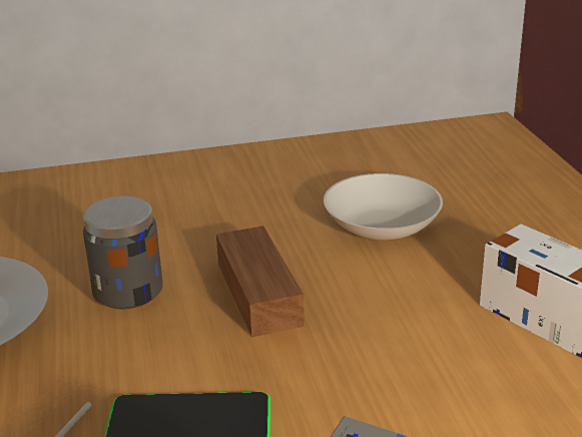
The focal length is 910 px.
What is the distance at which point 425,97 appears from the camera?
4.581 ft

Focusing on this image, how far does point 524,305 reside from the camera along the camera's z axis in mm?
930

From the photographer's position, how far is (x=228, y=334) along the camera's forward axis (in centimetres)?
94.6

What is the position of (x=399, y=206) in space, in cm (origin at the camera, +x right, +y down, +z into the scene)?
(13.8, -1.5, 116.3)

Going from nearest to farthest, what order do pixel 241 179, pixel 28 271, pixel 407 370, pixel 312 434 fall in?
pixel 312 434
pixel 407 370
pixel 28 271
pixel 241 179

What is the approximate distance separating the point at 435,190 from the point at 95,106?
0.493 metres

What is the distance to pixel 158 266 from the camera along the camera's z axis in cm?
99.5

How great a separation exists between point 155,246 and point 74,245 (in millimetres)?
178

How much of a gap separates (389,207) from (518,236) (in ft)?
0.797

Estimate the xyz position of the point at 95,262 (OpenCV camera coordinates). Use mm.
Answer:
(-207, 46, 963)

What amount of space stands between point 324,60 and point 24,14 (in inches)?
16.61

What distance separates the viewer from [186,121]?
4.342 ft

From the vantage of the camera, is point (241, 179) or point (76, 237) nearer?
point (76, 237)

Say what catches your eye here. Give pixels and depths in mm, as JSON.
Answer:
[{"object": "bowl", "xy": [383, 204], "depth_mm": 1169}, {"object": "phone", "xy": [188, 422], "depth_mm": 818}, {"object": "jar", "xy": [122, 252], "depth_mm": 949}, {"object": "box", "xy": [549, 289], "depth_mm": 897}]

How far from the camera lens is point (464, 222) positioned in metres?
1.139

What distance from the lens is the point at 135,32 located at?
48.98 inches

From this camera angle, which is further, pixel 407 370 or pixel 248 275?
pixel 248 275

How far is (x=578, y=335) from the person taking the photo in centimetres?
89.0
